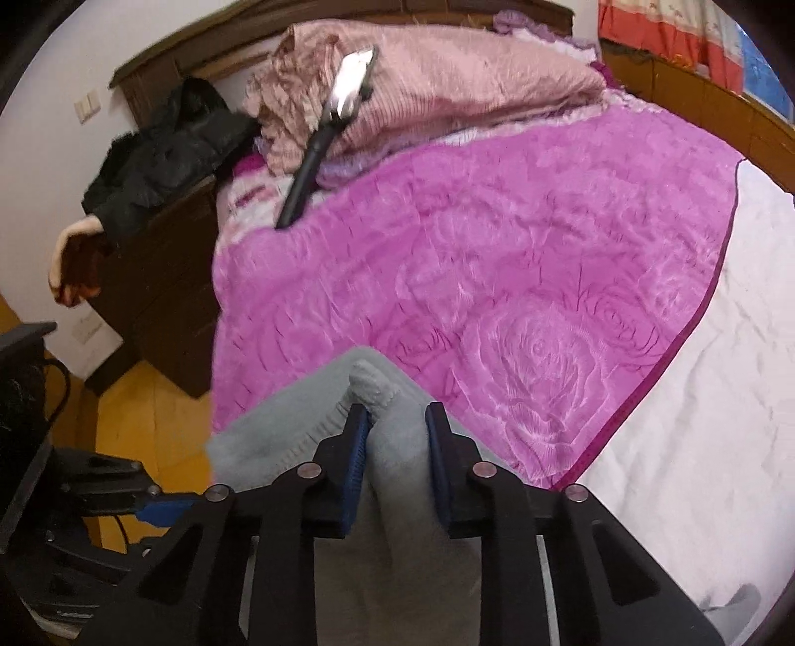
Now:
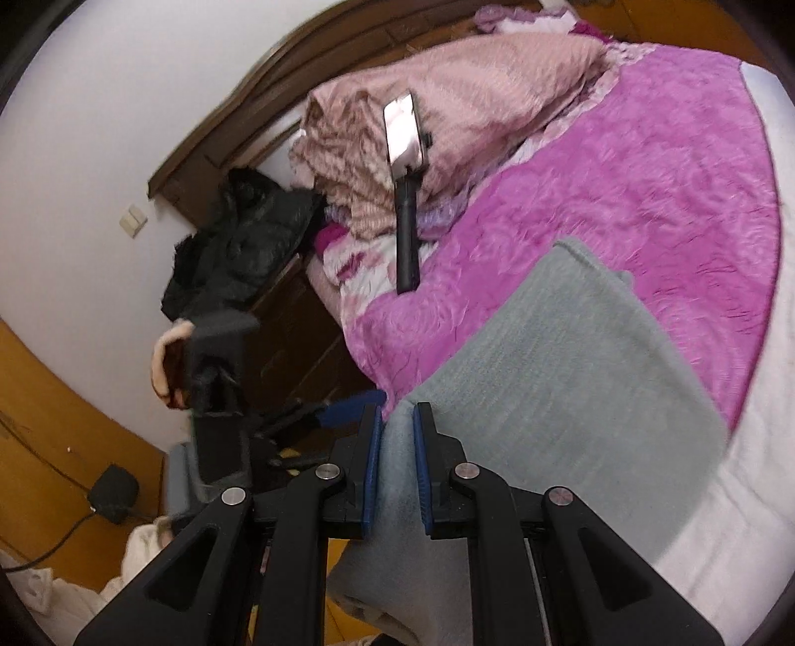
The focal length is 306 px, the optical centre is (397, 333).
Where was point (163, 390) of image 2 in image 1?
[55, 283]
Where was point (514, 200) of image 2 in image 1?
[424, 172]
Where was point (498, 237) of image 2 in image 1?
[388, 198]
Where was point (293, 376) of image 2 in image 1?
[176, 297]
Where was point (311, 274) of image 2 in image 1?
[219, 197]
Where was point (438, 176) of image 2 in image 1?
[362, 131]
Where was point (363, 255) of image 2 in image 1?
[263, 188]
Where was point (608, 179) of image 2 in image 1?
[533, 180]
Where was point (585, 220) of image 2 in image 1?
[483, 206]
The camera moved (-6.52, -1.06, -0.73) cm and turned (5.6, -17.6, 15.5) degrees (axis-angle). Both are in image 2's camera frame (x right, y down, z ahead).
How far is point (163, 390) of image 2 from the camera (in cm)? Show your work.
Same point in image 1: (55, 283)
Lens distortion: too large to triangulate
Estimated depth ≈ 49.2 cm
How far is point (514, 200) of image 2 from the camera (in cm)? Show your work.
Same point in image 1: (424, 172)
Lens distortion: too large to triangulate
Estimated depth ≈ 35.0 cm
